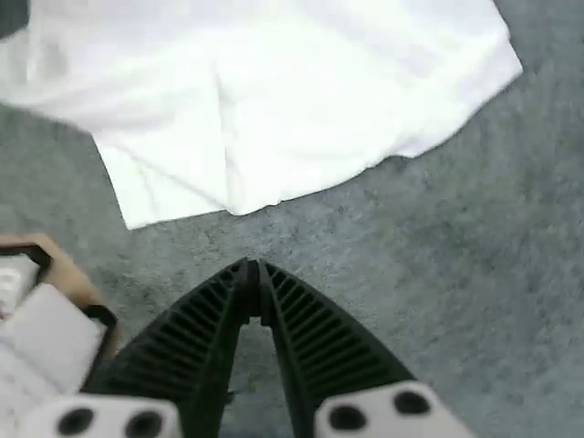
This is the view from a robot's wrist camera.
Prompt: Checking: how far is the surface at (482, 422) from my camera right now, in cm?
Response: 30.4 centimetres.

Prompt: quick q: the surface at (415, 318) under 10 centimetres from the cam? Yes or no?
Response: no

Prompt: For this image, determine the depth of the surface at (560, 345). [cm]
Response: I'd estimate 27.5 centimetres.

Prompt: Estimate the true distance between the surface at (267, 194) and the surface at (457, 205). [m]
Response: ~0.105 metres

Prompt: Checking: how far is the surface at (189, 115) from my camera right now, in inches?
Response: The camera is 8.2 inches from the surface at (189, 115).

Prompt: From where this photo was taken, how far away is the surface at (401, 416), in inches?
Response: About 2.8 inches from the camera.

